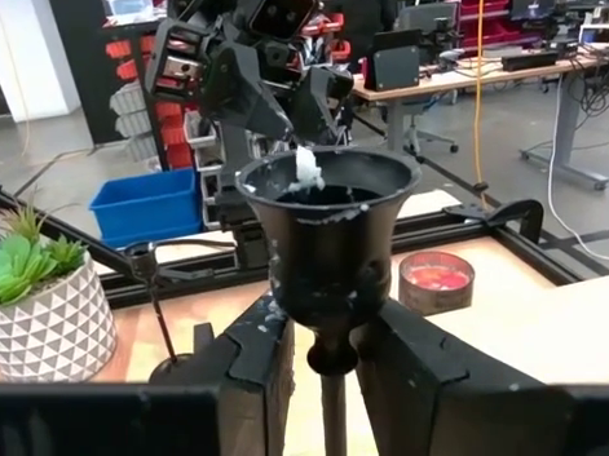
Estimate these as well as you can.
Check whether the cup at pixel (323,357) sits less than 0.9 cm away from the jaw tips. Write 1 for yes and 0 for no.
0
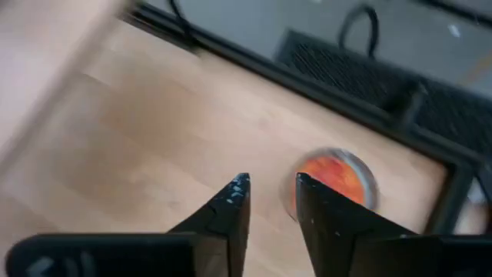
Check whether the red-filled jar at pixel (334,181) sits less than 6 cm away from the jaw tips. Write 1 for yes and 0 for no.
0
